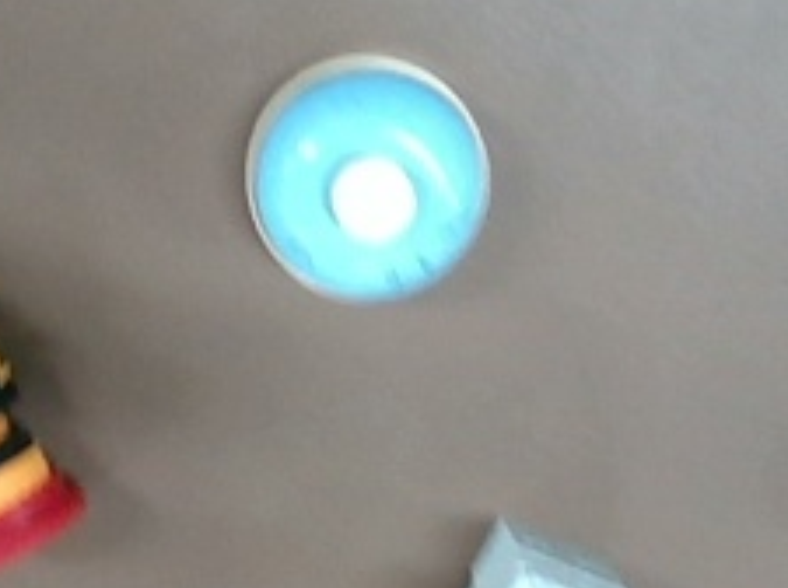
10 cm of clearance, enough for the light blue bell? (yes/no)
Yes.
How much distance separates the camera from the light blue bell? Measure in cm.
33.3 cm.
